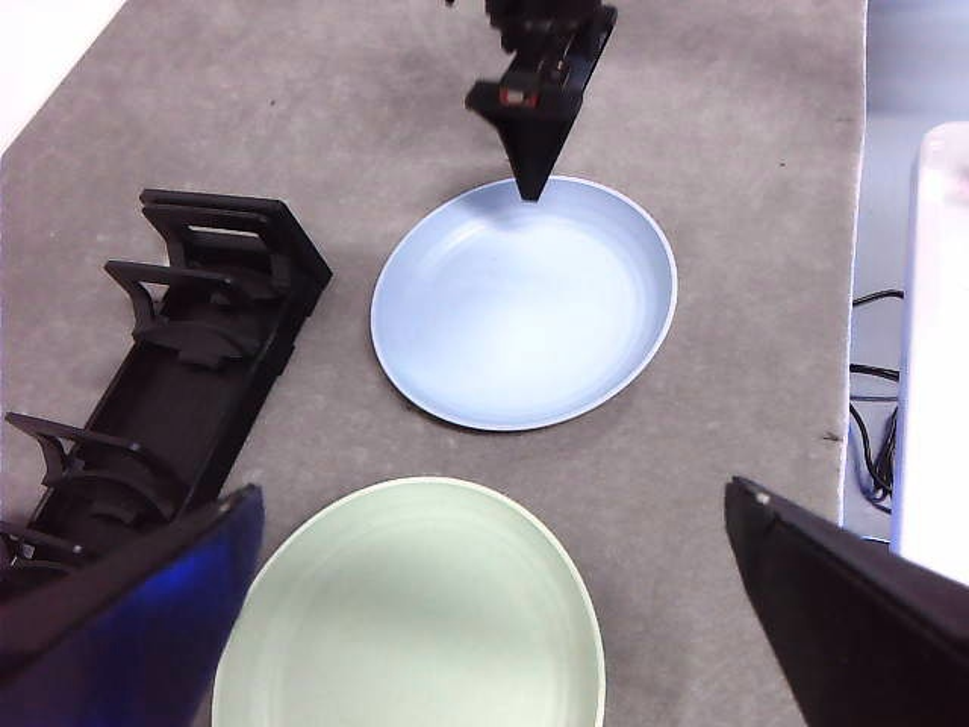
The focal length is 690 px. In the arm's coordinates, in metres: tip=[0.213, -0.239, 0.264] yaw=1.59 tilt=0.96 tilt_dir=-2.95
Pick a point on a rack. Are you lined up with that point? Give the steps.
Rack: pixel (152, 377)
Spot straight below the gripper: (628, 696)
Offset right in the picture: about -0.310 m
Offset up in the picture: about 0.217 m
Picture right, in the arm's axes = (cos(yaw), sin(yaw)) = (cos(1.59), sin(1.59)) = (-0.019, 1.000)
Picture up, in the arm's axes = (-sin(yaw), cos(yaw)) = (-1.000, -0.019)
Move = offset right * picture right + offset up * picture up = -0.310 * (-0.019, 1.000) + 0.217 * (-1.000, -0.019) = (-0.211, -0.314) m
Target = tip + move = (0.213, -0.239) + (-0.211, -0.314) = (0.002, -0.553) m
Distance to move = sqrt((-0.211)^2 + (-0.314)^2) = 0.378 m
Lined up (within 0.02 m)? 0.378 >= 0.02, so no
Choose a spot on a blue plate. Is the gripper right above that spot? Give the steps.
Blue plate: pixel (521, 303)
Spot straight below the gripper: (628, 696)
Offset right in the picture: about -0.042 m
Offset up in the picture: about 0.242 m
Picture right, in the arm's axes = (cos(yaw), sin(yaw)) = (cos(1.59), sin(1.59)) = (-0.019, 1.000)
Picture up, in the arm's axes = (-sin(yaw), cos(yaw)) = (-1.000, -0.019)
Move = offset right * picture right + offset up * picture up = -0.042 * (-0.019, 1.000) + 0.242 * (-1.000, -0.019) = (-0.241, -0.047) m
Target = tip + move = (0.213, -0.239) + (-0.241, -0.047) = (-0.028, -0.286) m
Distance to move = sqrt((-0.241)^2 + (-0.047)^2) = 0.246 m
Lined up (within 0.02 m)? 0.246 >= 0.02, so no
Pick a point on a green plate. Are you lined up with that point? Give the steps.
Green plate: pixel (408, 605)
Spot straight below the gripper: (628, 696)
Offset right in the picture: about -0.112 m
Offset up in the picture: about 0.048 m
Picture right, in the arm's axes = (cos(yaw), sin(yaw)) = (cos(1.59), sin(1.59)) = (-0.019, 1.000)
Picture up, in the arm's axes = (-sin(yaw), cos(yaw)) = (-1.000, -0.019)
Move = offset right * picture right + offset up * picture up = -0.112 * (-0.019, 1.000) + 0.048 * (-1.000, -0.019) = (-0.046, -0.113) m
Target = tip + move = (0.213, -0.239) + (-0.046, -0.113) = (0.167, -0.352) m
Distance to move = sqrt((-0.046)^2 + (-0.113)^2) = 0.122 m
Lined up (within 0.02 m)? 0.122 >= 0.02, so no
